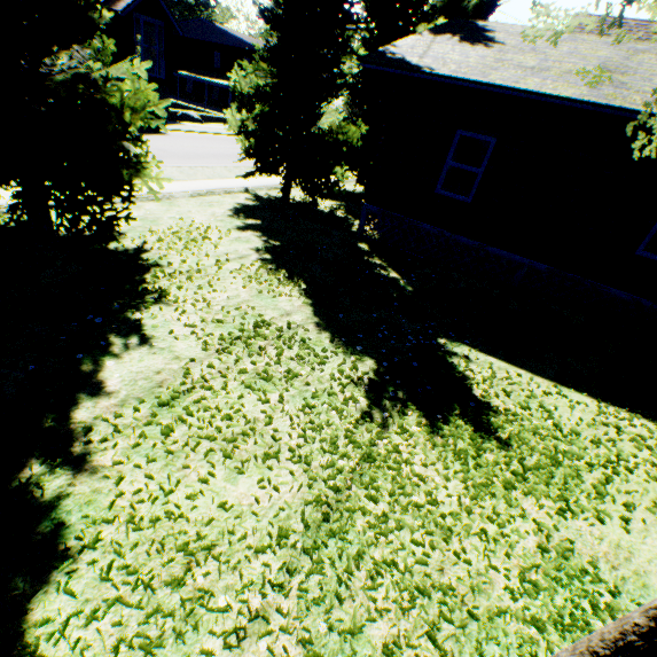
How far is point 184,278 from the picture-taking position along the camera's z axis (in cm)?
725

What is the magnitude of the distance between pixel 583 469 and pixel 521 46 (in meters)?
11.3

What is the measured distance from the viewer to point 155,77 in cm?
2878

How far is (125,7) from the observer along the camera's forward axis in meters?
24.7

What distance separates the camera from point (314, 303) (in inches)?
298

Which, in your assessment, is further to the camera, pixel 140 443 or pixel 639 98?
pixel 639 98

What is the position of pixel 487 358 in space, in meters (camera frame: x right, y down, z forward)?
(3.06, 0.59, 7.21)

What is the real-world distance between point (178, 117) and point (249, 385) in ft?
110

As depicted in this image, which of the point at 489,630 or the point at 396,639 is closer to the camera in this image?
the point at 396,639

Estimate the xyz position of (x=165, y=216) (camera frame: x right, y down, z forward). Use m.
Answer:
(-4.51, -3.08, 10.06)

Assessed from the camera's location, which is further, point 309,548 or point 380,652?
point 309,548

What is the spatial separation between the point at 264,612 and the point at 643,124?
1120 centimetres

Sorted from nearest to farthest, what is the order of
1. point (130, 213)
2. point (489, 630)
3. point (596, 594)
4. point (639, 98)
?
point (489, 630)
point (596, 594)
point (130, 213)
point (639, 98)

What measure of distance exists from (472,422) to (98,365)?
5241 millimetres

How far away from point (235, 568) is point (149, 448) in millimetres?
1567

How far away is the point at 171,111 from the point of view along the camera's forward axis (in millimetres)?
32187

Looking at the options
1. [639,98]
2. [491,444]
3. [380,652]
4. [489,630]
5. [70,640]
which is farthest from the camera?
[639,98]

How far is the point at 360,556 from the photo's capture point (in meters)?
3.33

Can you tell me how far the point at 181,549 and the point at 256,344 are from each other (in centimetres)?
329

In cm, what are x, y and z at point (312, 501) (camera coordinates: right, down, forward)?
(-17, 178, 369)

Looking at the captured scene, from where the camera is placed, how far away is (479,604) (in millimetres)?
3257

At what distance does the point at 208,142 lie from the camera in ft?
75.0

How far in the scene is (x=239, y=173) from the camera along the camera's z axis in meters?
16.4
